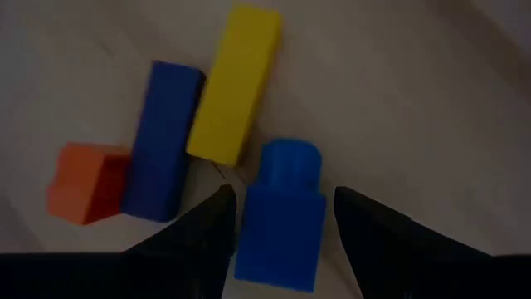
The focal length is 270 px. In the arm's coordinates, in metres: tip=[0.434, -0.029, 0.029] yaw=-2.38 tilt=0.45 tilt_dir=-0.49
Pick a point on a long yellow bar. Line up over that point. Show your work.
Long yellow bar: pixel (226, 113)
Going straight down, the gripper lands at: (292, 198)
Offset right in the picture: about -0.030 m
Offset up in the picture: about 0.038 m
Picture right, in the arm's axes = (cos(yaw), sin(yaw)) = (cos(-2.38), sin(-2.38)) = (-0.724, -0.690)
Picture up, in the arm's axes = (-sin(yaw), cos(yaw)) = (0.690, -0.724)
Move = offset right * picture right + offset up * picture up = -0.030 * (-0.724, -0.690) + 0.038 * (0.690, -0.724) = (0.048, -0.007) m
Target = tip + move = (0.434, -0.029) + (0.048, -0.007) = (0.482, -0.036) m
Distance to move = sqrt(0.048^2 + (-0.007)^2) = 0.049 m
Lined up already (within 0.02 m)? 0.049 >= 0.02, so no
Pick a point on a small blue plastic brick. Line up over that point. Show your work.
Small blue plastic brick: pixel (159, 156)
Going straight down, the gripper lands at: (292, 198)
Offset right in the picture: about -0.063 m
Offset up in the picture: about 0.018 m
Picture right, in the arm's axes = (cos(yaw), sin(yaw)) = (cos(-2.38), sin(-2.38)) = (-0.724, -0.690)
Picture up, in the arm's axes = (-sin(yaw), cos(yaw)) = (0.690, -0.724)
Move = offset right * picture right + offset up * picture up = -0.063 * (-0.724, -0.690) + 0.018 * (0.690, -0.724) = (0.058, 0.030) m
Target = tip + move = (0.434, -0.029) + (0.058, 0.030) = (0.492, 0.001) m
Distance to move = sqrt(0.058^2 + 0.030^2) = 0.065 m
Lined up already (within 0.02 m)? 0.065 >= 0.02, so no
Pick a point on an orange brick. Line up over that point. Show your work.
Orange brick: pixel (85, 189)
Going straight down, the gripper lands at: (292, 198)
Offset right in the picture: about -0.086 m
Offset up in the picture: about 0.004 m
Picture right, in the arm's axes = (cos(yaw), sin(yaw)) = (cos(-2.38), sin(-2.38)) = (-0.724, -0.690)
Picture up, in the arm's axes = (-sin(yaw), cos(yaw)) = (0.690, -0.724)
Move = offset right * picture right + offset up * picture up = -0.086 * (-0.724, -0.690) + 0.004 * (0.690, -0.724) = (0.065, 0.056) m
Target = tip + move = (0.434, -0.029) + (0.065, 0.056) = (0.499, 0.027) m
Distance to move = sqrt(0.065^2 + 0.056^2) = 0.086 m
Lined up already (within 0.02 m)? 0.086 >= 0.02, so no
